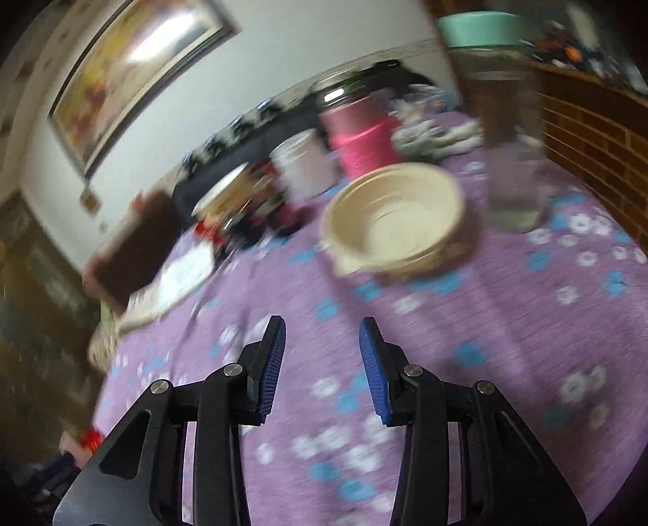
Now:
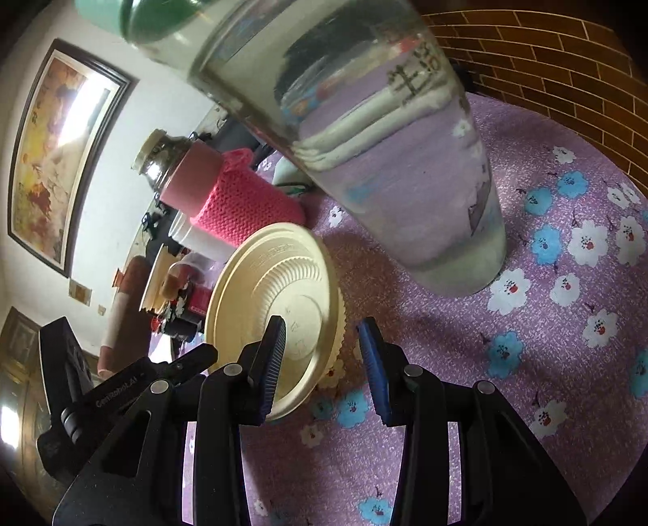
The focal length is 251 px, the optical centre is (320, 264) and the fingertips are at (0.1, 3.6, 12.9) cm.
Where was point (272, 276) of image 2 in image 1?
[389, 199]
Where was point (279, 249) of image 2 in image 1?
[406, 182]
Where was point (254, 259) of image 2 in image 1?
[383, 182]
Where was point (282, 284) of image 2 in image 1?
[392, 209]
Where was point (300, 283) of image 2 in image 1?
[413, 210]
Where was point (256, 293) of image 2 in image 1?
[368, 207]
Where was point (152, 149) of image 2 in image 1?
[349, 78]
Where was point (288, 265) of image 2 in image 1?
[407, 194]
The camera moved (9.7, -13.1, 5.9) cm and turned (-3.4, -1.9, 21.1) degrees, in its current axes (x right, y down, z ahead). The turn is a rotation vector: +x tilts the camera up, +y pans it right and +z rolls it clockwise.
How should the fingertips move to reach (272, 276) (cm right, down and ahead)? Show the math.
Same point in image 1: (389, 199)
Lens distortion: small
Corrected for the turn = (389, 199) rotated by (3.4, 1.9, -21.1) degrees = (368, 160)
Shift in y = 160 - 276 = -116 px
Pixels from centre = 160 - 264 = -104 px
Depth = (focal length · move down - pixels from centre · move ahead) / shift = (251 · (-13.1) - (-104) · 5.9) / (-116) = (-3288.1 - (-613.6)) / (-116) = -2674.5 / (-116) = 23.1 cm
Right of the camera = (x - centre x) · depth / focal length = (272 - 320) · 23.1 / 251 = -4.4 cm
Down from the camera = (y - centre y) · depth / focal length = (276 - 264) · 23.1 / 251 = 1.1 cm
From the fingertips = (right, down, depth) - fingertips = (-4.4, 1.1, 23.1) - (0.1, 3.6, 12.9) = (-4.5, -2.5, 10.2) cm
Is that point where the fingertips would close? no
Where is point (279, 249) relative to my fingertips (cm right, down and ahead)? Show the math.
Same point in image 1: (406, 182)
Lens distortion: too large to triangulate
Depth by eye ≈ 20.2 cm
Right of the camera = (x - centre x) · depth / focal length = (279 - 320) · 20.2 / 251 = -3.3 cm
Down from the camera = (y - centre y) · depth / focal length = (249 - 264) · 20.2 / 251 = -1.2 cm
From the fingertips = (right, down, depth) - fingertips = (-3.3, -1.2, 20.2) - (0.1, 3.6, 12.9) = (-3.4, -4.8, 7.3) cm
Is that point where the fingertips would close? no
